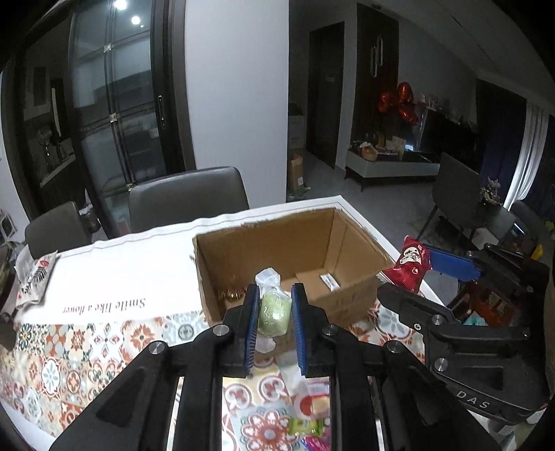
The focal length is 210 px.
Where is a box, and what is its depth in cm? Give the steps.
Pixel: (295, 184)
Edges: (294, 153), (296, 195)
Apparent size = √((296 - 294)² + (195 - 153)²) = 42 px
True size ≈ 31.0 cm
Distance from the camera = focal length × true size / apparent size = 210 × 31.0 / 42 = 155.0 cm
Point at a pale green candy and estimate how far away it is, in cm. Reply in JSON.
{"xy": [272, 320], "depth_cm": 11.9}
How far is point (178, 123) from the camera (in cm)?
100.6
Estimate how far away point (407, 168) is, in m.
2.219
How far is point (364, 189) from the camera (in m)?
2.310
